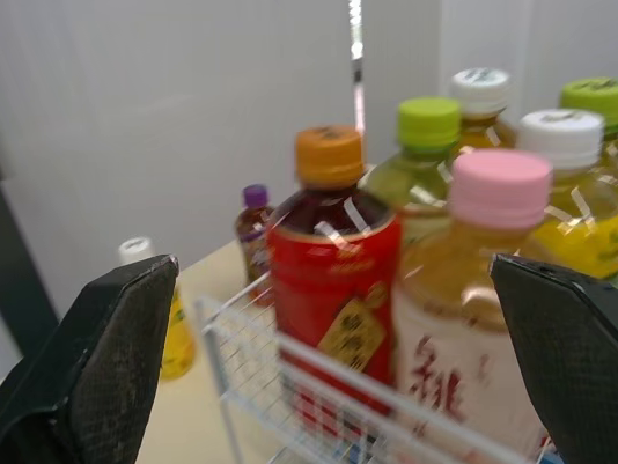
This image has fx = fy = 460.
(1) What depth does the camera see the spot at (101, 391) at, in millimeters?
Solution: 63 millimeters or so.
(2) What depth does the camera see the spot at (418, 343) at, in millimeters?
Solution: 187 millimeters or so.
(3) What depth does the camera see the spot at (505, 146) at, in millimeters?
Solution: 248 millimeters or so.
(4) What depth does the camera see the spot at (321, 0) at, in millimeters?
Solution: 843 millimeters or so.
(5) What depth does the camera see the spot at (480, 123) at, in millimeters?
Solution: 250 millimeters or so.
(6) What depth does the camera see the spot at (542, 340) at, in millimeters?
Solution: 83 millimeters or so.
